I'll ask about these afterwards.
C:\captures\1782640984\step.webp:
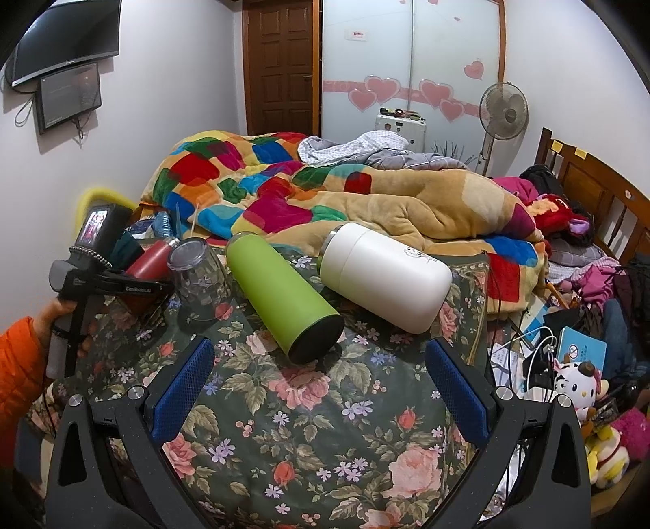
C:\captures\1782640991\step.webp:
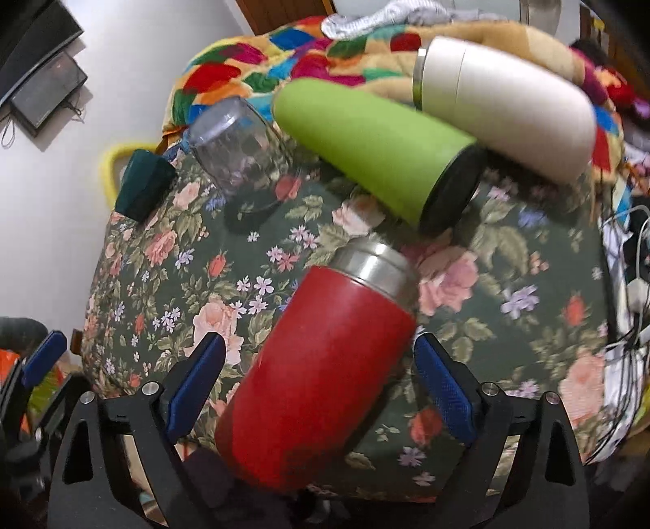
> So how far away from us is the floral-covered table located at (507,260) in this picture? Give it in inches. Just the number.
5.0
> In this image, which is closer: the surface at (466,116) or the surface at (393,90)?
surface at (466,116)
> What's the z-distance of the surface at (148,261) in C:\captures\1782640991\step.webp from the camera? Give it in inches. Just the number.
9.8
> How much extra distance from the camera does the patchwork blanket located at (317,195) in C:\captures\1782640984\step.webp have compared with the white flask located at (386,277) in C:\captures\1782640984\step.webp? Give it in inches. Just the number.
17.7
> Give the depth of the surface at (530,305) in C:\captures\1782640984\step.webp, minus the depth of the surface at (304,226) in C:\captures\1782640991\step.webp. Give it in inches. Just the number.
13.4
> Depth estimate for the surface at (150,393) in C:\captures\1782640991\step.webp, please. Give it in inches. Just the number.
2.5
